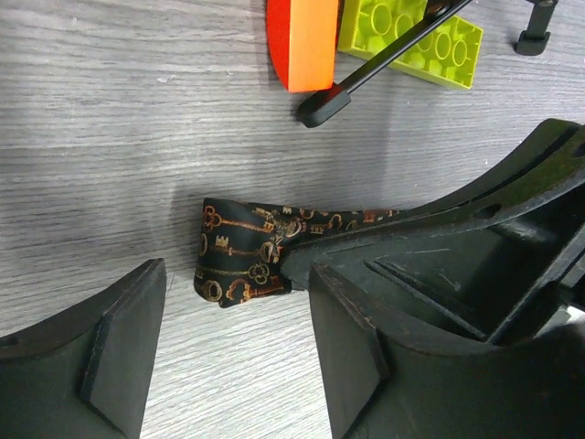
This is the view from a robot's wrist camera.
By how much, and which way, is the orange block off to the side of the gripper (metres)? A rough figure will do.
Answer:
Right by 0.03 meters.
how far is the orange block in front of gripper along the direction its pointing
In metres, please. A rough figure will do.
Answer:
0.07 meters.
